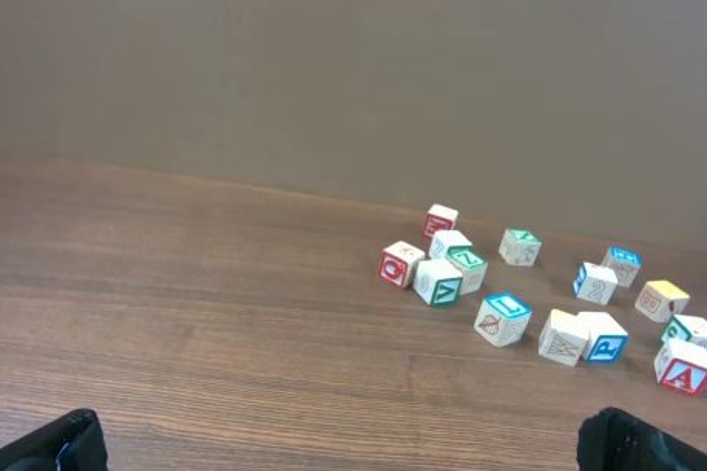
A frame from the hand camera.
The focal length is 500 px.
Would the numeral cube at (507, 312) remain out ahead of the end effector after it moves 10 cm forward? Yes
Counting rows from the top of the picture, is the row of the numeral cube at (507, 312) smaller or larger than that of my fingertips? Smaller
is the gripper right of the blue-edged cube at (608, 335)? No
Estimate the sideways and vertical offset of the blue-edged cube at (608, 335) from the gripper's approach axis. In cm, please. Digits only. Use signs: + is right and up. [+20.8, -16.2]
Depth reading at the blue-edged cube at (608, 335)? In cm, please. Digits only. 40.3
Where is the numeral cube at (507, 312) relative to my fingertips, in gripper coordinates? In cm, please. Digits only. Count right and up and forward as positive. [+12.6, -14.6, +27.4]
